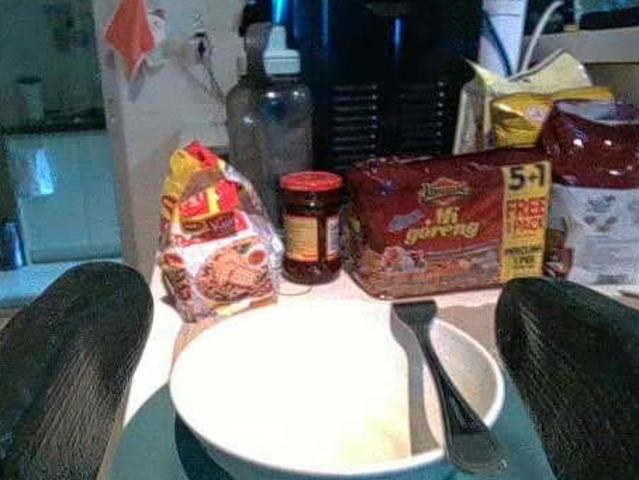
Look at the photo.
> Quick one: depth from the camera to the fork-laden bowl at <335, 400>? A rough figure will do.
approximately 35 centimetres
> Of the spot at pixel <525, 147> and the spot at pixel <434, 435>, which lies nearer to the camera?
the spot at pixel <434, 435>
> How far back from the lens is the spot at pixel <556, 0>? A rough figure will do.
approximately 85 centimetres
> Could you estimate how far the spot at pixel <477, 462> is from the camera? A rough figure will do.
approximately 22 centimetres
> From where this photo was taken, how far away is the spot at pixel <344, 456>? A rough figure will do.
approximately 32 centimetres
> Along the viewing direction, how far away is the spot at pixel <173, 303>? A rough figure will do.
approximately 55 centimetres
